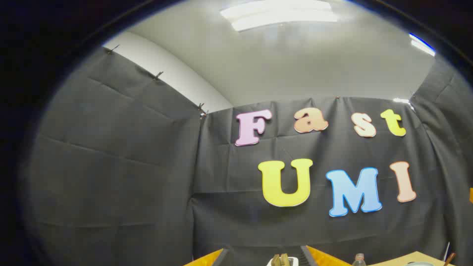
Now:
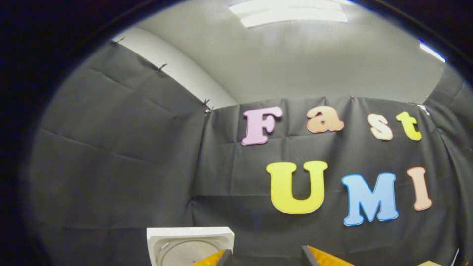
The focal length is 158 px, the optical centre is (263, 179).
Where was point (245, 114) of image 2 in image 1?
[238, 117]
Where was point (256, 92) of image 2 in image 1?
[249, 92]
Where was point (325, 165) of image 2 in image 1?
[310, 162]
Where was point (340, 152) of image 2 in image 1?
[325, 150]
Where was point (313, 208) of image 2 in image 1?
[301, 201]
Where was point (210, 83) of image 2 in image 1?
[204, 85]
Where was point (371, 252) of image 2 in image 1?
[357, 242]
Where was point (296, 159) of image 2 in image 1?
[284, 157]
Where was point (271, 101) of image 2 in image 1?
[261, 104]
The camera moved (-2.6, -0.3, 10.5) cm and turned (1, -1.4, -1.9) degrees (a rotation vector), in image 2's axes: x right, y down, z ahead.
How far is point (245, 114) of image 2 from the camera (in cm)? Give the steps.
In image 1: (238, 117)
Lens distortion: too large to triangulate
Depth ≈ 109.7 cm
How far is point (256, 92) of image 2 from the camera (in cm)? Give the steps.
In image 1: (249, 92)
Lens distortion: too large to triangulate
Depth ≈ 274.8 cm
